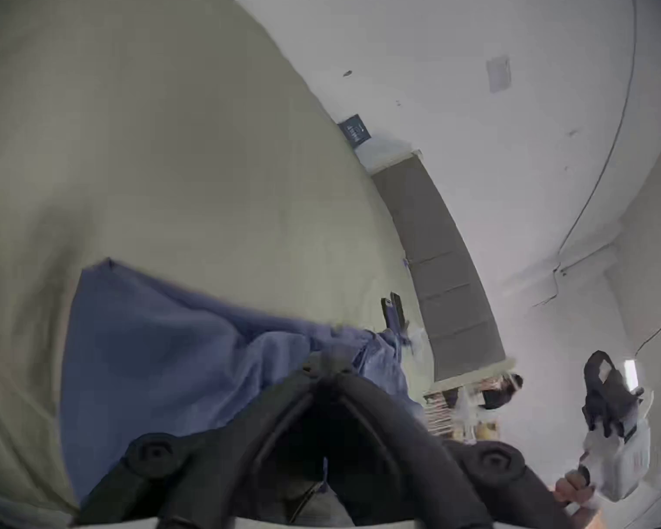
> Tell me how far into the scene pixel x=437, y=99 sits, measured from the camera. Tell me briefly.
The z-distance from the camera to pixel x=437, y=99 is 1.020 m.
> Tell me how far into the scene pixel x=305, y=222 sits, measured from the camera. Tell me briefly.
The z-distance from the camera to pixel x=305, y=222 is 0.355 m.
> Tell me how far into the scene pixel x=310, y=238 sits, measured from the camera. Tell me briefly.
The z-distance from the camera to pixel x=310, y=238 is 0.351 m.
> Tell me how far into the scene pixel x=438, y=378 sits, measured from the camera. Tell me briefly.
The z-distance from the camera to pixel x=438, y=378 is 0.804 m.
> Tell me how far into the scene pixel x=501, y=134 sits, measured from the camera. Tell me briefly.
The z-distance from the camera to pixel x=501, y=134 is 1.224 m.
